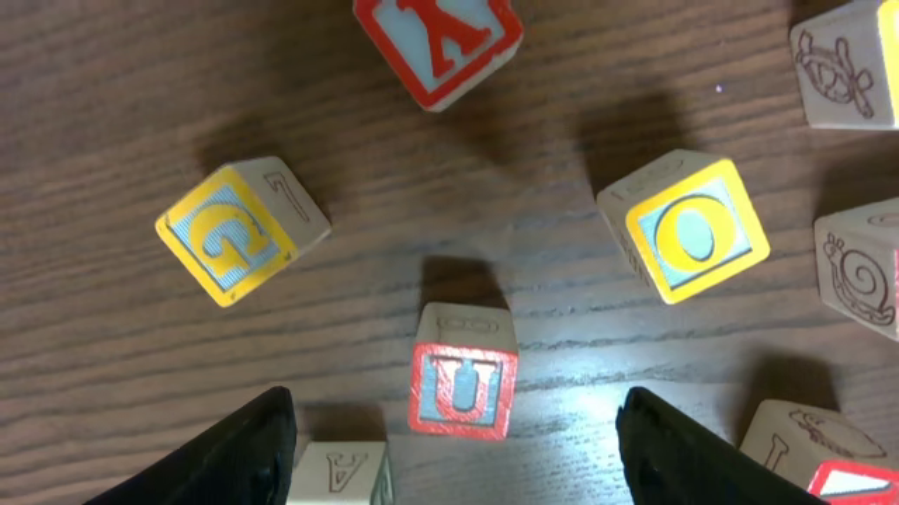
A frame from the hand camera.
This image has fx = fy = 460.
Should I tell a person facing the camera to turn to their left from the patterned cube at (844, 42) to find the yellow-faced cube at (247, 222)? no
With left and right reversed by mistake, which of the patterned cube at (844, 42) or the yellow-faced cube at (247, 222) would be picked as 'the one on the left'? the patterned cube
